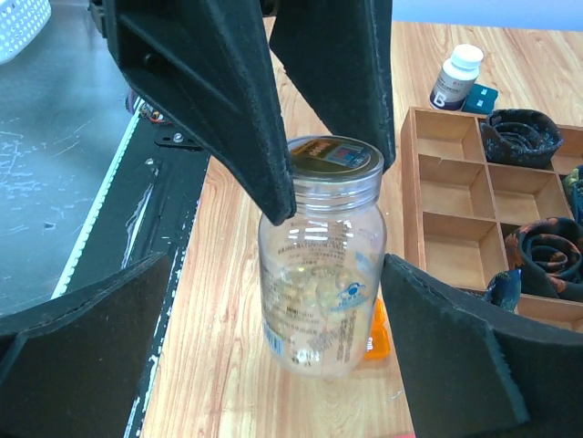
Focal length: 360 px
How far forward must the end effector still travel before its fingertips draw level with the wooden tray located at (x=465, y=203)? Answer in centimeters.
22.2
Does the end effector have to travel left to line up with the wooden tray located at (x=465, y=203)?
No.
